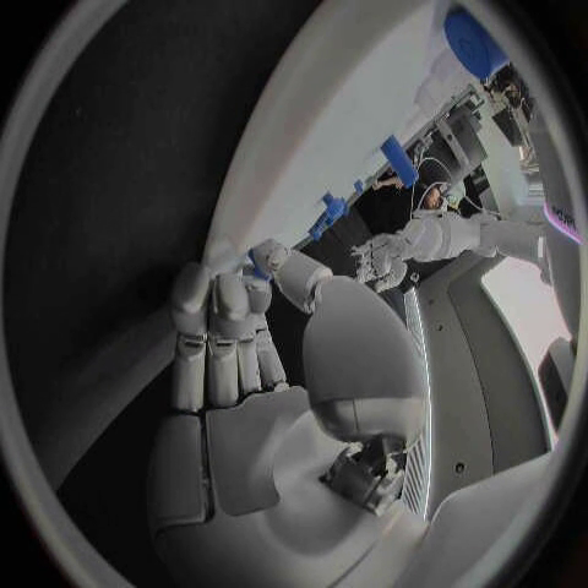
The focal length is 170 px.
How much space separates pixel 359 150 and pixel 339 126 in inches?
2.05

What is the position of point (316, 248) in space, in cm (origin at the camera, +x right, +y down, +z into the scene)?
(21.0, -27.6, 122.9)

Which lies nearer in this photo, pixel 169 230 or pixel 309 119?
pixel 309 119

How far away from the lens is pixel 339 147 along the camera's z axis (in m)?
0.062

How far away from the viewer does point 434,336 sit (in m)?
2.119

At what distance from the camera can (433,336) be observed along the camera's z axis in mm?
2135

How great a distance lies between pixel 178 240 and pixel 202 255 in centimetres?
2.9

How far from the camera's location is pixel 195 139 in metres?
0.037

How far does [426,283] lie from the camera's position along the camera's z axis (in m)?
2.448

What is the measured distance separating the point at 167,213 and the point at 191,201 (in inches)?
0.42

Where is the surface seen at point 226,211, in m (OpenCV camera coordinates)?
(-0.028, -0.029, 0.068)

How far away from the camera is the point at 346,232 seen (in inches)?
66.01

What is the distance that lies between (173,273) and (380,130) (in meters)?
0.143

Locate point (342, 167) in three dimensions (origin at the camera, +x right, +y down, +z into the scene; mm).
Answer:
(34, -65, 92)

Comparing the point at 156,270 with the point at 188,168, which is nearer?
the point at 188,168

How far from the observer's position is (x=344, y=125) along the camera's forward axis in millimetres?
47

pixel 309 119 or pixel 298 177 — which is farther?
pixel 298 177

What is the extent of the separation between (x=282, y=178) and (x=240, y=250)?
0.038 metres

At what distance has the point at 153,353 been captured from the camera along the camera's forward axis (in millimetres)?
136

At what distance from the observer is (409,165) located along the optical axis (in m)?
0.104

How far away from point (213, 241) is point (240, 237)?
0.075ft
